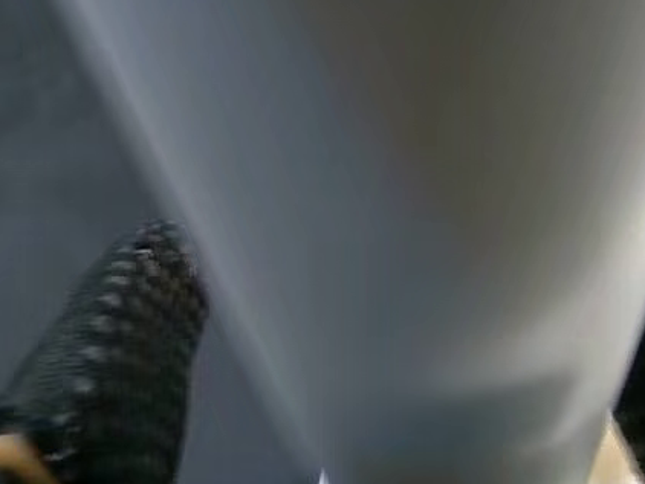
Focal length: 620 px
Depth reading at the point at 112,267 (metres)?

0.077 metres.

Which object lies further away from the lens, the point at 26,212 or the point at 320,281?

The point at 26,212.

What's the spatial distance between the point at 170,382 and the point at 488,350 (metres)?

0.036 metres.

